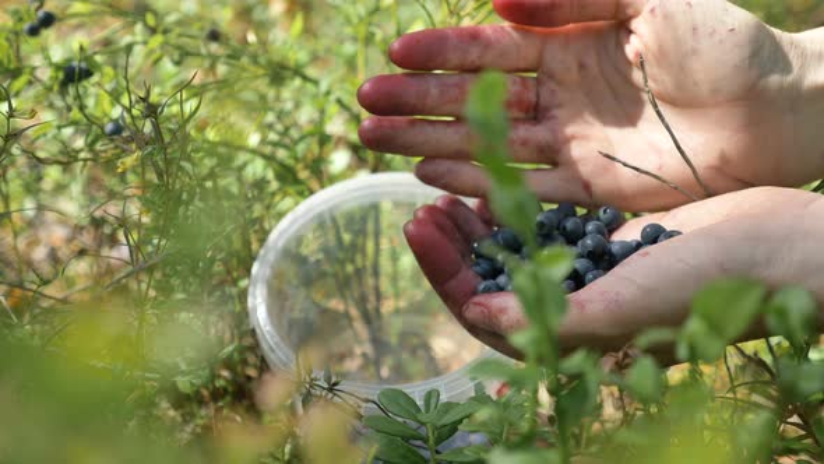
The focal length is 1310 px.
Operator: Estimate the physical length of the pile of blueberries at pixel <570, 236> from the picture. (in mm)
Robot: 82mm.
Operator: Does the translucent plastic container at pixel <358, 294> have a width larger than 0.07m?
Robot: Yes.
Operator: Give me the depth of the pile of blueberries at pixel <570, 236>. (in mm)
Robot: 532mm.
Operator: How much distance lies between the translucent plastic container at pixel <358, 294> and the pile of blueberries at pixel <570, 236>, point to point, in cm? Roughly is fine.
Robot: 13cm.
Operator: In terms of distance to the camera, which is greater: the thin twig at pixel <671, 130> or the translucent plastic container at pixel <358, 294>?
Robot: The translucent plastic container.
